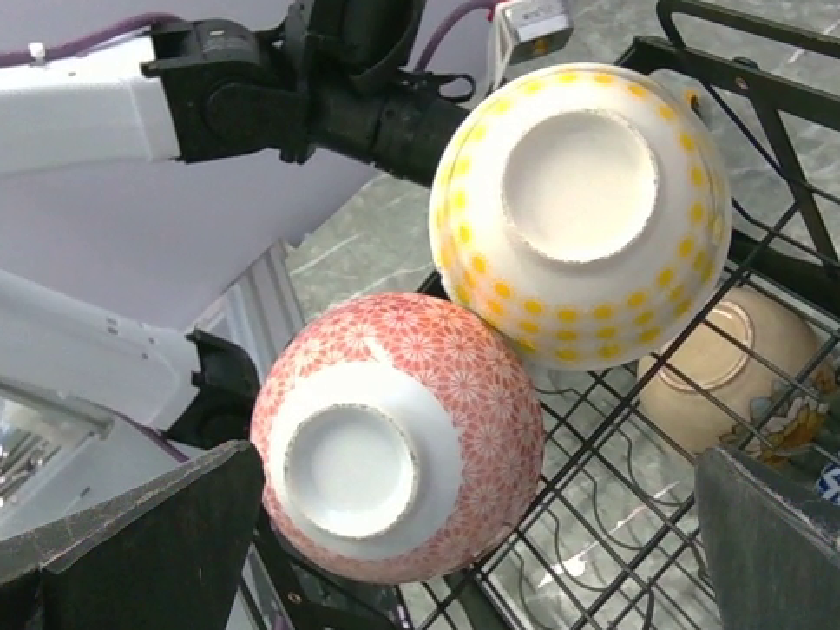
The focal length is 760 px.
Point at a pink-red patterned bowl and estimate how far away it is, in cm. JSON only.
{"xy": [398, 424], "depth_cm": 24.6}
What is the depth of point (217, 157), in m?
0.42
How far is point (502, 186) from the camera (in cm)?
25.1
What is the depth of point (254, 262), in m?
0.87
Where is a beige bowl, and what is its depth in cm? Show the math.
Pixel: (771, 334)
Edge pixels: (691, 454), (806, 323)
Span in pixels = √((806 − 691)² + (454 − 323)²) = 174 px
Physical span ≈ 9.6 cm
Depth = focal length × physical span ÷ span in pixels = 760 × 9.6 ÷ 174 = 41.9 cm
